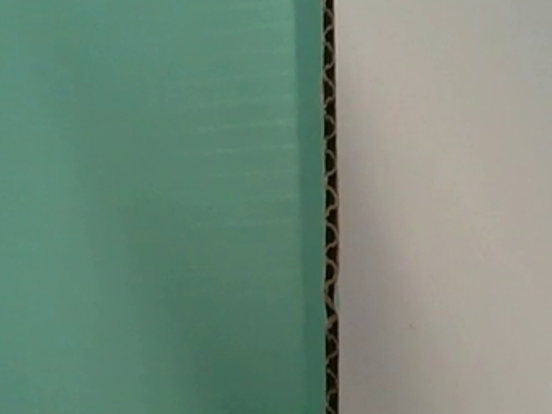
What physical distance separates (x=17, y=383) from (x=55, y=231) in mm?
38

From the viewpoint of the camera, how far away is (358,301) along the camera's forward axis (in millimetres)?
272

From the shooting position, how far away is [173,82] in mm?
176

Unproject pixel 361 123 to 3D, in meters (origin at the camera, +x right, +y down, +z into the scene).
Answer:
(0.042, -0.040, 0.318)

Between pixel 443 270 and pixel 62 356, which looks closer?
pixel 62 356

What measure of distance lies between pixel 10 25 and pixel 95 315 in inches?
3.32

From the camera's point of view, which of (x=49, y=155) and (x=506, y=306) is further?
(x=506, y=306)

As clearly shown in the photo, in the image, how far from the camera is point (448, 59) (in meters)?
0.37

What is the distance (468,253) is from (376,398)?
0.10 metres

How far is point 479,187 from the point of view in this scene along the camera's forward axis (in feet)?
1.11

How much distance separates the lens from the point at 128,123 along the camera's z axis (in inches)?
6.86

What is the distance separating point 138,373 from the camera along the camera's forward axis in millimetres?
155

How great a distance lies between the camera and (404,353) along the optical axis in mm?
272

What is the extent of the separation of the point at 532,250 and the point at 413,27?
141mm

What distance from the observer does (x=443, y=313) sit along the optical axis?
291 mm

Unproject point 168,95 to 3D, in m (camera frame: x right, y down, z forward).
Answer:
(-0.028, -0.029, 0.175)

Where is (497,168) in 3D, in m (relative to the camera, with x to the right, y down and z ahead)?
(0.122, -0.021, 0.353)

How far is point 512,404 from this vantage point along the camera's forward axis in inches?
11.28

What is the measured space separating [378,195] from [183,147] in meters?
0.15

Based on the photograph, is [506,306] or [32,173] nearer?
[32,173]

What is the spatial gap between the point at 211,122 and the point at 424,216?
167 millimetres
